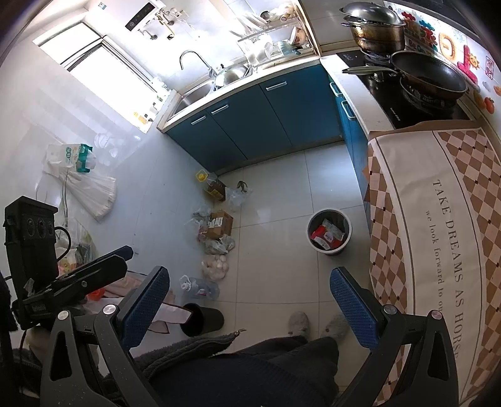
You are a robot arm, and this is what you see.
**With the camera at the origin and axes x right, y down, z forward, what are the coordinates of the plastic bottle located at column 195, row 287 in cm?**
(-35.4, 51.0, 113.8)

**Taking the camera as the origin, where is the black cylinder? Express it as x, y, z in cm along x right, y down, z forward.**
(-28.2, 70.7, 105.3)

